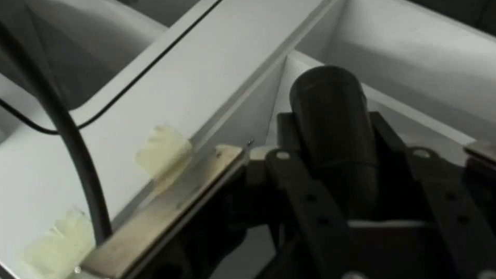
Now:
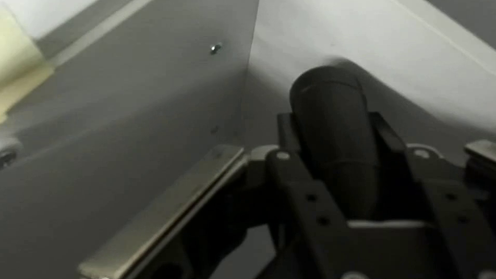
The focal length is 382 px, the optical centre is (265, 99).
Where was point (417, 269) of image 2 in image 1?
on the gripper
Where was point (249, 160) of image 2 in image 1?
on the gripper
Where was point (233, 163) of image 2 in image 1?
on the gripper
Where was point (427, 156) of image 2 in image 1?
on the gripper
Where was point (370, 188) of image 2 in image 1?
on the gripper
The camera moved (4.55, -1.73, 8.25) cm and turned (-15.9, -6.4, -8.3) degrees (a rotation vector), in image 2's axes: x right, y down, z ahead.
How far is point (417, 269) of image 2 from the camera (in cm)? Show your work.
Same point in image 1: it moves with the camera, so can't triangulate
Estimated depth ≈ 8.4 cm
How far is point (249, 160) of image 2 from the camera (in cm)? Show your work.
Same point in image 1: it moves with the camera, so can't triangulate
Estimated depth ≈ 13.2 cm
